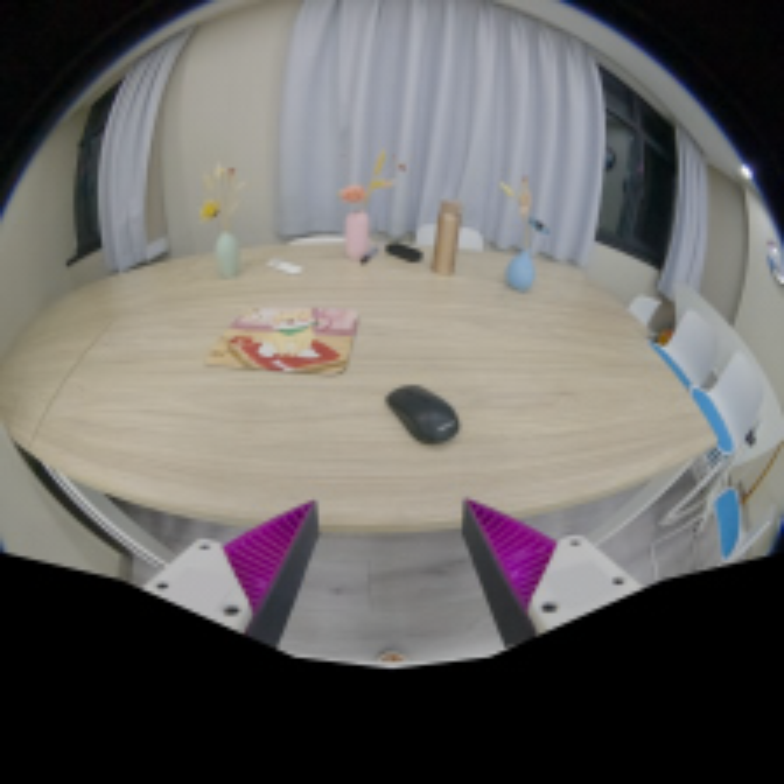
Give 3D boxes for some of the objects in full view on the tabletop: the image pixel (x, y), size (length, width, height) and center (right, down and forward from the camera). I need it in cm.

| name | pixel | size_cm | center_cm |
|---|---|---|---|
| black computer mouse | [428, 418] | [9.5, 5.4, 3.2] | [3.8, 3.0, 38.9] |

